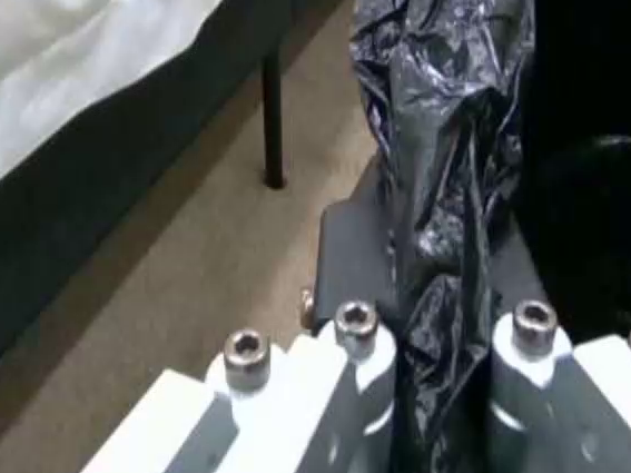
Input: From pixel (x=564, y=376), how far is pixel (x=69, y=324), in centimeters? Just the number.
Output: 64.7
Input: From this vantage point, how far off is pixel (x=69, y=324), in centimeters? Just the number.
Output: 64.3
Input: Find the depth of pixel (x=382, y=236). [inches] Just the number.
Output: 4.5
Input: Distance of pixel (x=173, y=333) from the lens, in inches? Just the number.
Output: 25.2
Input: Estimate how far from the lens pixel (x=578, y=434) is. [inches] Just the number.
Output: 3.1
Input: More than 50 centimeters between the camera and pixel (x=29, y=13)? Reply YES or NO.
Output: NO
